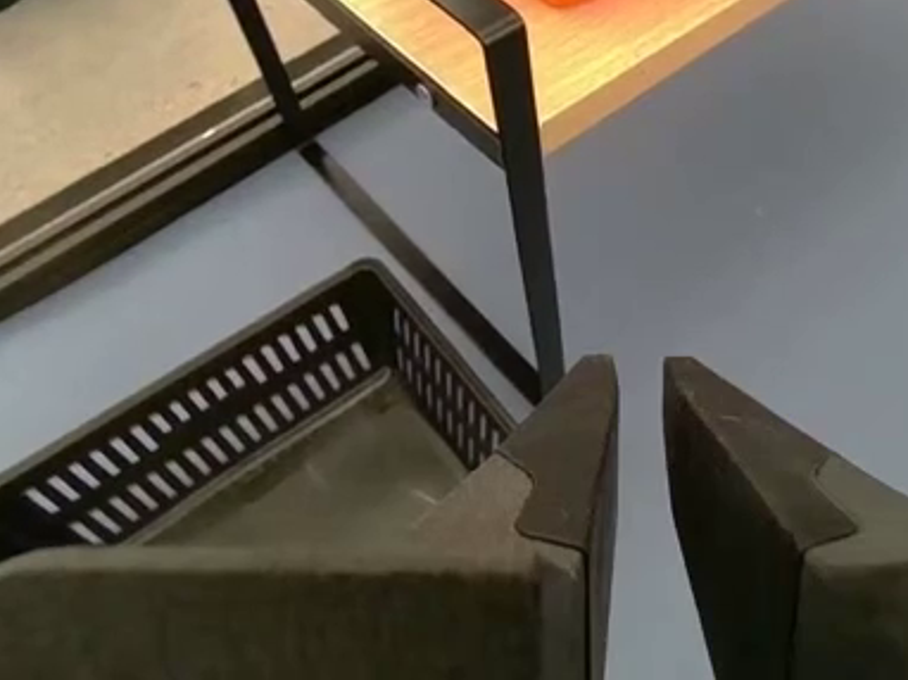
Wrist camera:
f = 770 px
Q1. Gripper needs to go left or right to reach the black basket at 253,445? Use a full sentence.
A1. To reach the black basket at 253,445, the hand has to go left.

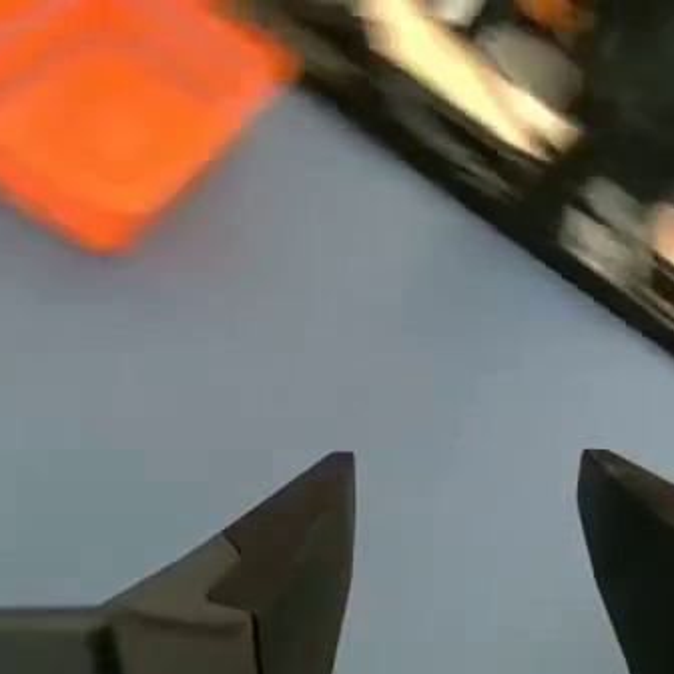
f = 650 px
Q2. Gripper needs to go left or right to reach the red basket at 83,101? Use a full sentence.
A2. To reach the red basket at 83,101, the hand has to go left.

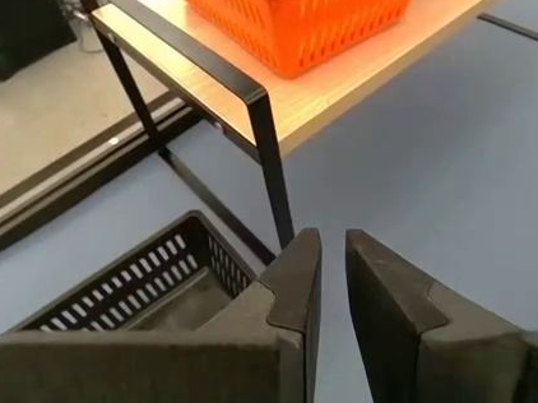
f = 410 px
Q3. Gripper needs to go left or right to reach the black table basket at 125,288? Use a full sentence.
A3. To reach the black table basket at 125,288, the hand has to go left.

